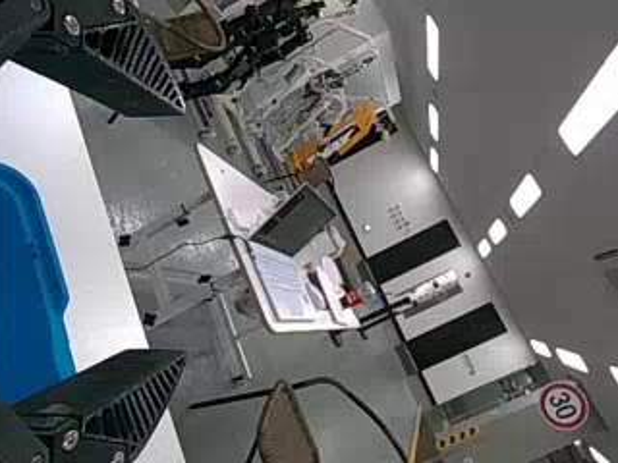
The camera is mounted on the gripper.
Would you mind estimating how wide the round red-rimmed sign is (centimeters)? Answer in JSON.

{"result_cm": 46}

